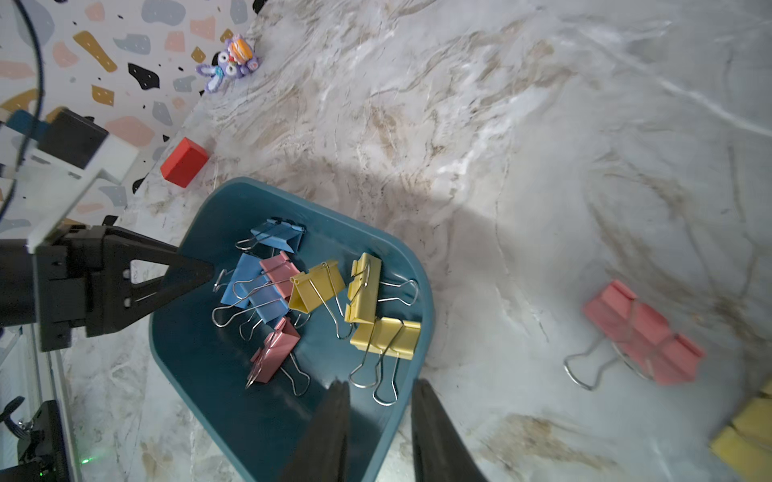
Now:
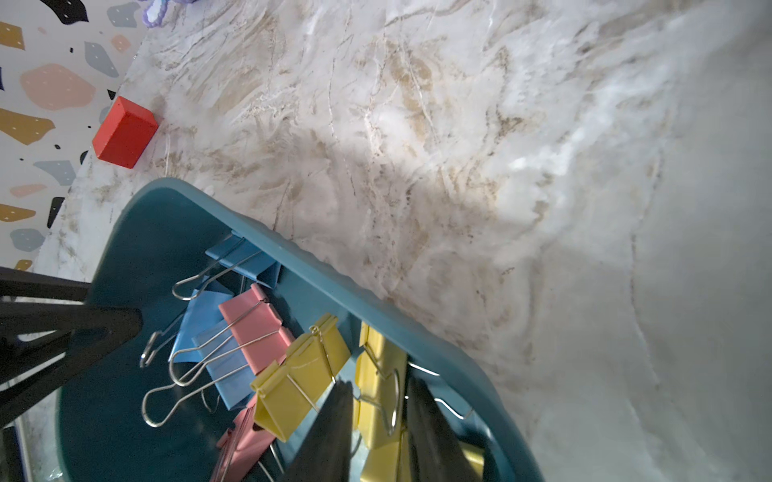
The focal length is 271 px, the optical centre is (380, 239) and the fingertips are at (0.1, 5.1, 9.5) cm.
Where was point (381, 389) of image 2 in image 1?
[363, 290]
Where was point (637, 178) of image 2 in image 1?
[498, 173]
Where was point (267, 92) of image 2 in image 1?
[293, 134]
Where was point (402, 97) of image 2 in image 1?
[379, 136]
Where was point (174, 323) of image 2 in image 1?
[229, 275]
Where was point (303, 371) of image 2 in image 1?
[318, 281]
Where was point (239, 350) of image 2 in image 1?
[273, 285]
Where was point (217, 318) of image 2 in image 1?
[256, 273]
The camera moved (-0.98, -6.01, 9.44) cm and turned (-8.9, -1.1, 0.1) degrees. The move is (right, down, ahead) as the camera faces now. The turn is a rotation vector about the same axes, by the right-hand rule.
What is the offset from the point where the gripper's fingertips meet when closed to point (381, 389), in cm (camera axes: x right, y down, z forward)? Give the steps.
In image 1: (363, 290)
Lens distortion: small
Corrected for the turn = (363, 290) rotated by (8.9, 1.1, -0.1) degrees = (369, 247)
Disparity in y = 247 - 389 = -142 px
Pixels from centre = 247 - 239 = 8 px
Depth = (focal length * move down - pixels from centre * move ahead) / disparity = (271 * (-6.01) - 8 * 9.44) / (-142) = (-1628.71 - 75.52) / (-142) = -1704.23 / (-142) = 12.0 cm
Right of the camera: about 0.0 cm
Down from the camera: about 6.2 cm
Offset = (right, down, depth) - fingertips = (0.0, 6.2, 12.0) - (0.1, 5.1, 9.5) = (-0.1, 1.1, 2.5) cm
Between the fingers? no
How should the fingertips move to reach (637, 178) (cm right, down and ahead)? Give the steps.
In image 1: (498, 173)
Lens distortion: small
Corrected for the turn = (498, 173) rotated by (8.9, 1.1, -0.1) degrees = (511, 125)
Disparity in x = 511 - 637 = -126 px
Pixels from centre = 511 - 380 = 131 px
Depth = (focal length * move right - pixels from centre * move ahead) / disparity = (271 * (-0.98) - 131 * 9.44) / (-126) = (-265.58 - 1236.64) / (-126) = -1502.22 / (-126) = 11.9 cm
Right of the camera: about 11.4 cm
Down from the camera: about -2.5 cm
Offset = (right, down, depth) - fingertips = (11.4, -2.5, 11.9) - (0.1, 5.1, 9.5) = (11.3, -7.6, 2.4) cm
Between the fingers? no
